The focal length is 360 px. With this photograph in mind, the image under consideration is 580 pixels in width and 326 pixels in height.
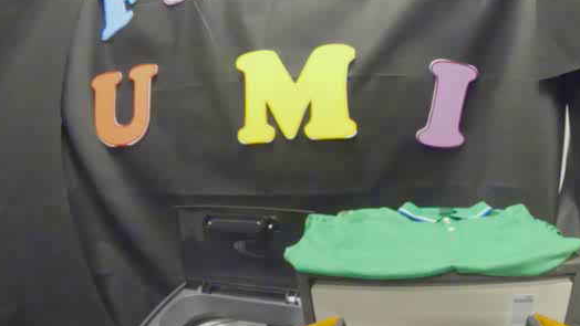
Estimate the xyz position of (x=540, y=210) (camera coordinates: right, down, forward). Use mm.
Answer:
(712, 159, 835)

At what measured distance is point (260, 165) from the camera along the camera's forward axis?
109.5cm

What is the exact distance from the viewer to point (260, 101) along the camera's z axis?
1077 millimetres

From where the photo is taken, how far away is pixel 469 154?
942mm

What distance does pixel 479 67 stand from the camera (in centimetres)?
91.3

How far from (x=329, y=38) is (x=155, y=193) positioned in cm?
81.1

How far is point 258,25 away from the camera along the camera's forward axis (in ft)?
3.489

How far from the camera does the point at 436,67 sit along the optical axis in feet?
3.097

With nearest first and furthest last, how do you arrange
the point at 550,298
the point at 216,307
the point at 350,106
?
the point at 550,298 < the point at 216,307 < the point at 350,106

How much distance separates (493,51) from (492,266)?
848mm

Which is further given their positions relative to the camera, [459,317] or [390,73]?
[390,73]

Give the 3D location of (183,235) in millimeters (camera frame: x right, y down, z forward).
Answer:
(-289, 197, 869)

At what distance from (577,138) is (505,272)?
2.267 feet

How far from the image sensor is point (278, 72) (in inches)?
41.65

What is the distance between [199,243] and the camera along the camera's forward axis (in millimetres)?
854

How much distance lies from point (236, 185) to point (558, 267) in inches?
36.90

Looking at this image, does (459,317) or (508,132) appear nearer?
(459,317)

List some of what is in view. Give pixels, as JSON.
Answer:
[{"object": "folded green shirt", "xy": [433, 242]}]
